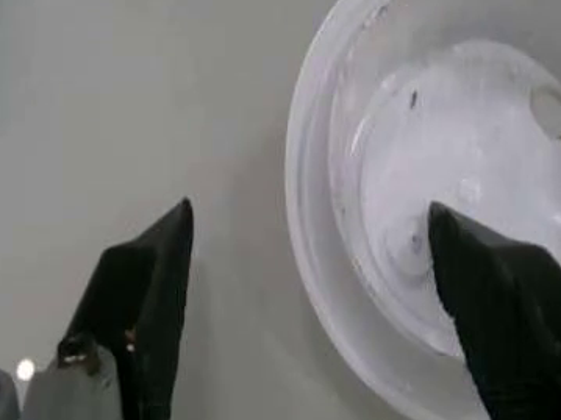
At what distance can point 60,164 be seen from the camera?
0.142m

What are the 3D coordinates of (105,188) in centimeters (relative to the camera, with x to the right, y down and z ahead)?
(-4.9, -0.5, 14.0)

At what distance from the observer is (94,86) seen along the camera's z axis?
162mm

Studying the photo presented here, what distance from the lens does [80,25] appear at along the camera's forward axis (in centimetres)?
18.1

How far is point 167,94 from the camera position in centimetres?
16.4

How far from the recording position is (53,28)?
0.178 metres

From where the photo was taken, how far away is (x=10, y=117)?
14.9cm

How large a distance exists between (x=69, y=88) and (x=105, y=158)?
0.097ft

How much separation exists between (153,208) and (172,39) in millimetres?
64

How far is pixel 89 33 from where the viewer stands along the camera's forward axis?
179 mm

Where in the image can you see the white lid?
(505, 161)

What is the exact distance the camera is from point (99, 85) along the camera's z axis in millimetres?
163

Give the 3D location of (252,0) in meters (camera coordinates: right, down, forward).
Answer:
(-0.011, -0.063, 0.205)
